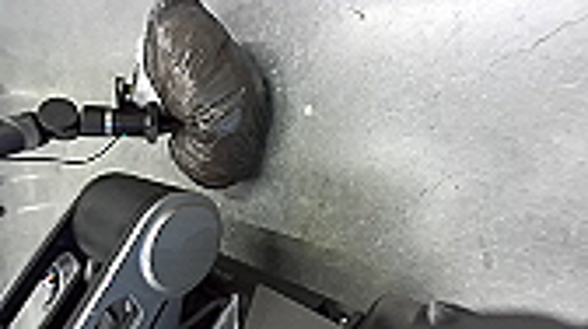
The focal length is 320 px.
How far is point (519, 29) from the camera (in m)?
0.387
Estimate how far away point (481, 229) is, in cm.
42.1
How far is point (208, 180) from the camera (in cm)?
59.4
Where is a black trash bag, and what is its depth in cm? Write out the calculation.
Pixel: (201, 71)
Edge pixels: (163, 103), (257, 73)
Apparent span = √((257 − 163)² + (103 − 73)²) = 99 px
Physical span ≈ 16.7 cm
Depth = focal length × physical span / apparent span = 320 × 16.7 / 99 = 54.0 cm
